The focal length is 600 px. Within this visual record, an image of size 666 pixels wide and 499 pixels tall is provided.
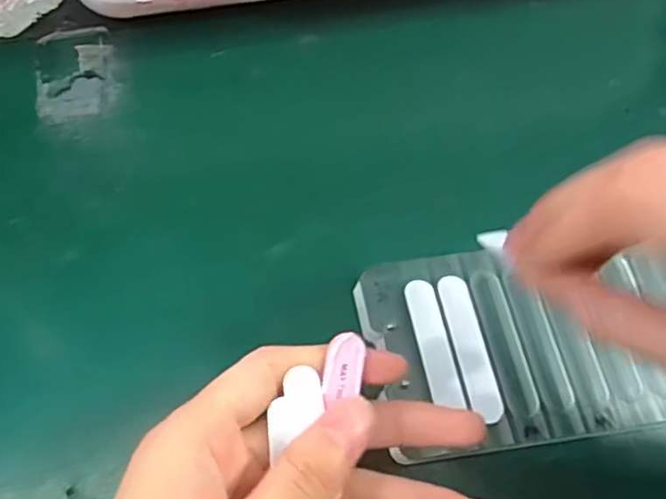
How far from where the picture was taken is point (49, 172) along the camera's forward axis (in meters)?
0.228

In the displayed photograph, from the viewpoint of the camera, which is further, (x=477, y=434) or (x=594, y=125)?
(x=594, y=125)

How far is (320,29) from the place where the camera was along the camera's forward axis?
0.921 ft

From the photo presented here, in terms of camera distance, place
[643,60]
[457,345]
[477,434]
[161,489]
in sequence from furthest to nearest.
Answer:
[643,60], [457,345], [477,434], [161,489]

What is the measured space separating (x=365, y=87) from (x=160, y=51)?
9.1 cm

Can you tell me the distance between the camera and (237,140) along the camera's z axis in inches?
9.71

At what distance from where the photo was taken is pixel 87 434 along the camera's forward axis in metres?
0.194

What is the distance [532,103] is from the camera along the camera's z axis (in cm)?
27.2

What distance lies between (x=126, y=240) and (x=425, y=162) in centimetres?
12.1

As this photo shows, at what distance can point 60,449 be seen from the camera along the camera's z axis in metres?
0.190

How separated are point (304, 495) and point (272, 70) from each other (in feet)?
0.608

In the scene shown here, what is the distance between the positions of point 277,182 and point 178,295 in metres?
0.061

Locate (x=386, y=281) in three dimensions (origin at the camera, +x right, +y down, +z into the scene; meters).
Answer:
(0.018, 0.012, 0.219)

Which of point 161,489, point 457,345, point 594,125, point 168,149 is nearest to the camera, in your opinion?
point 161,489

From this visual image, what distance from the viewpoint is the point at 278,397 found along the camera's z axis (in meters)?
0.165

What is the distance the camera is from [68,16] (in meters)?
0.264

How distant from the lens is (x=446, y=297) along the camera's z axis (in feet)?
0.719

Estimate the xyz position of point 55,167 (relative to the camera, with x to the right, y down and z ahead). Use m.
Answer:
(-0.111, -0.033, 0.229)

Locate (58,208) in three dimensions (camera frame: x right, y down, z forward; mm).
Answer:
(-106, -16, 222)

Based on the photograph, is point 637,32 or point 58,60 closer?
point 58,60

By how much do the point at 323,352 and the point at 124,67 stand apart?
0.163 m

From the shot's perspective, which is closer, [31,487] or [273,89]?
[31,487]

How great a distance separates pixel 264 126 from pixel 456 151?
77 mm
